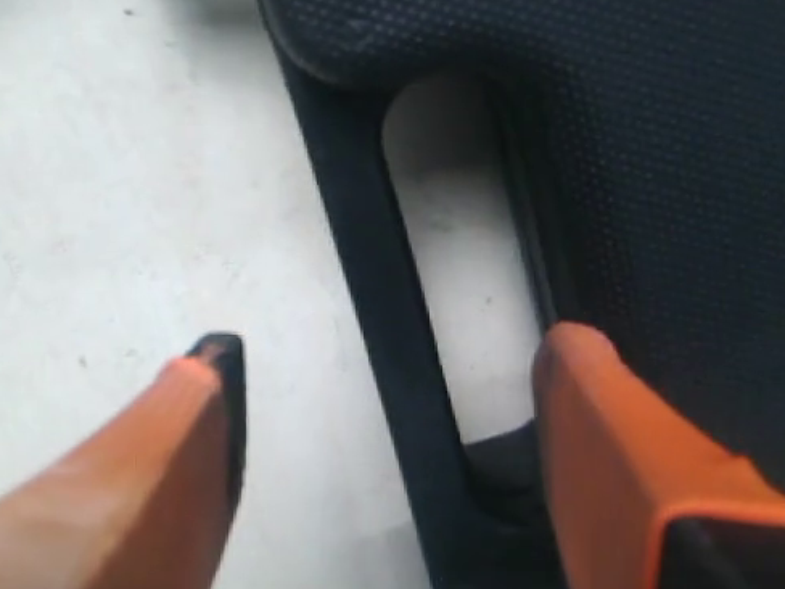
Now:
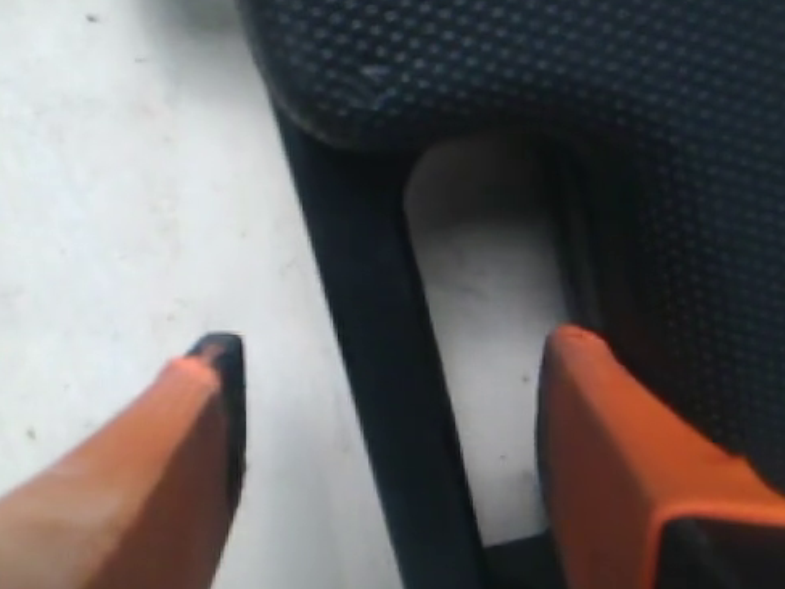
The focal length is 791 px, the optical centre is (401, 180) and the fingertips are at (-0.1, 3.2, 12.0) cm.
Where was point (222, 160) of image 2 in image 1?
[236, 124]
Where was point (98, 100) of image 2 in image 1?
[135, 79]
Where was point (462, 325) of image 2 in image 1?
[435, 253]
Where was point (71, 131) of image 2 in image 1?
[113, 104]
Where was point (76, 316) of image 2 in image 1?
[119, 259]
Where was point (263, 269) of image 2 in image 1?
[271, 215]
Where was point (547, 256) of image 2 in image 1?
[499, 194]
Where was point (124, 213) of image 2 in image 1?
[157, 170]
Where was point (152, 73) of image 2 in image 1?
[178, 55]
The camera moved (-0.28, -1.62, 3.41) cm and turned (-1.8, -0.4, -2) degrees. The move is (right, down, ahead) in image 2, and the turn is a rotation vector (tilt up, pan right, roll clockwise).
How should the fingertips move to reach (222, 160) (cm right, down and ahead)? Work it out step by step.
Same point in image 1: (236, 124)
Lens distortion: small
Corrected for the turn = (236, 124) rotated by (1.8, 0.4, 2) degrees = (244, 93)
Shift in y = 93 - 160 = -67 px
Pixels from centre = 93 - 180 = -87 px
Depth = (focal length * move down - pixels from centre * move ahead) / shift = (791 * (-1.62) - (-87) * 3.41) / (-67) = (-1281.42 - (-296.67)) / (-67) = -984.75 / (-67) = 14.7 cm
Right of the camera = (x - centre x) * depth / focal length = (222 - 401) * 14.7 / 791 = -3.3 cm
Down from the camera = (y - centre y) * depth / focal length = (160 - 180) * 14.7 / 791 = -0.4 cm
From the fingertips = (right, down, depth) - fingertips = (-3.3, -0.4, 14.7) - (-0.1, 3.2, 12.0) = (-3.2, -3.6, 2.7) cm
If I closed now, would that point be between the fingertips? no
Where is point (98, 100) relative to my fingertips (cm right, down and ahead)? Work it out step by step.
Same point in image 1: (135, 79)
Lens distortion: small
Corrected for the turn = (135, 79) rotated by (1.8, 0.4, 2) degrees = (144, 45)
Shift in y = 45 - 100 = -55 px
Pixels from centre = 45 - 180 = -135 px
Depth = (focal length * move down - pixels from centre * move ahead) / shift = (791 * (-1.62) - (-135) * 3.41) / (-55) = (-1281.42 - (-460.35)) / (-55) = -821.07 / (-55) = 14.9 cm
Right of the camera = (x - centre x) * depth / focal length = (98 - 401) * 14.9 / 791 = -5.7 cm
Down from the camera = (y - centre y) * depth / focal length = (100 - 180) * 14.9 / 791 = -1.5 cm
From the fingertips = (right, down, depth) - fingertips = (-5.7, -1.5, 14.9) - (-0.1, 3.2, 12.0) = (-5.6, -4.7, 2.9) cm
If I closed now, would that point be between the fingertips? no
